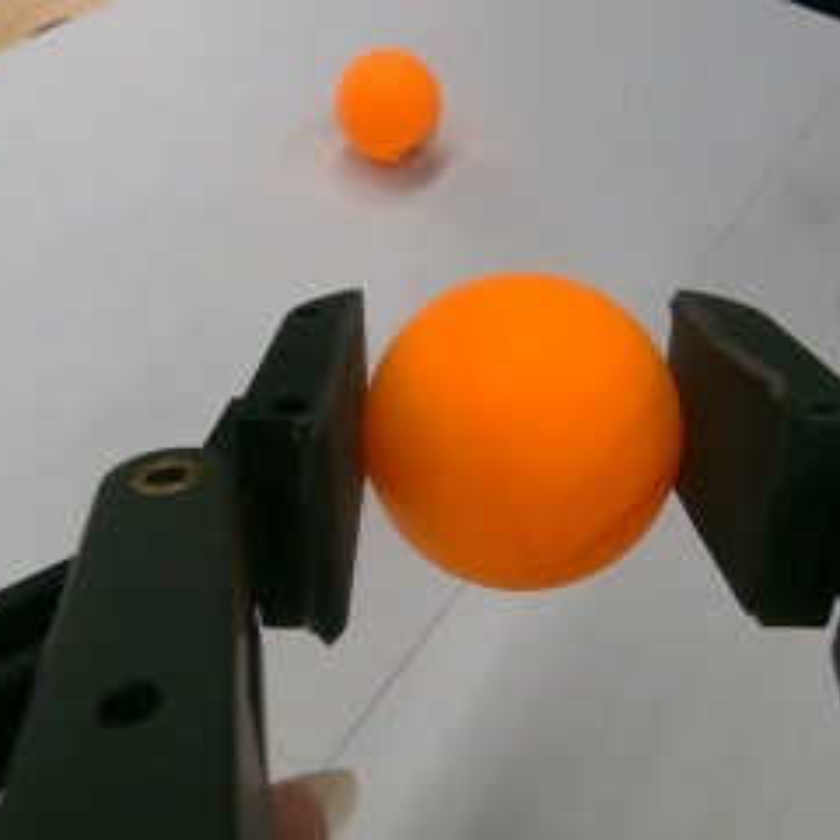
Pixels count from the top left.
Could you tell me the width of the orange ball located at (390, 106), in cm?
=> 3.8
please estimate depth for the orange ball located at (390, 106)
Report lengths in cm.
=> 27.6
